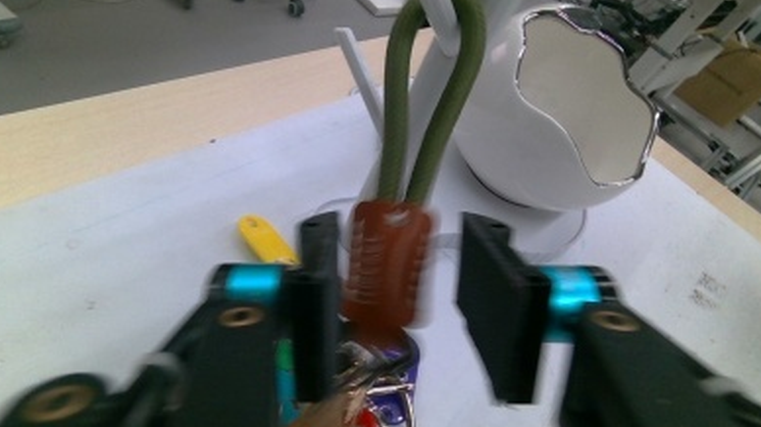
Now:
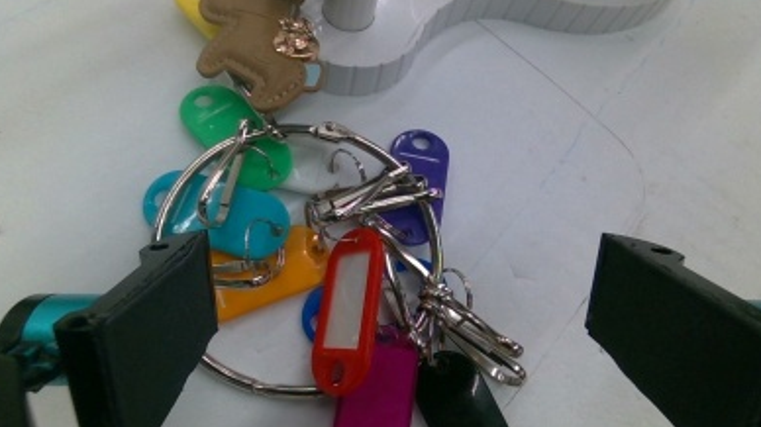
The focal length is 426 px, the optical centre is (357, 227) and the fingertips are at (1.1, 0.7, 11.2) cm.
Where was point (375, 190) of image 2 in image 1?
[373, 379]
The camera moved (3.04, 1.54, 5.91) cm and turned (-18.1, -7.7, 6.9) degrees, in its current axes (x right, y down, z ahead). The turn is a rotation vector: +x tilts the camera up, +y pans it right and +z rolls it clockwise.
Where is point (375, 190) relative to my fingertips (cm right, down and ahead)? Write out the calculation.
Match in image 1: (373, 379)
Lens distortion: small
Without the rotation = (373, 379) rotated by (18.1, 7.7, -6.9) degrees = (438, 234)
Disparity in x = 438 - 375 = 63 px
Pixels from centre = 438 - 357 = 81 px
Depth = (focal length * move right - pixels from centre * move ahead) / disparity = (426 * 3.04 - 81 * 5.91) / 63 = (1295.04 - 478.71) / 63 = 816.33 / 63 = 13.0 cm
Right of the camera = (x - centre x) * depth / focal length = (375 - 357) * 13.0 / 426 = 0.5 cm
Down from the camera = (y - centre y) * depth / focal length = (190 - 227) * 13.0 / 426 = -1.1 cm
From the fingertips = (right, down, depth) - fingertips = (0.5, -1.1, 13.0) - (1.1, 0.7, 11.2) = (-0.6, -1.8, 1.8) cm
If I closed now, would that point be between the fingertips? no
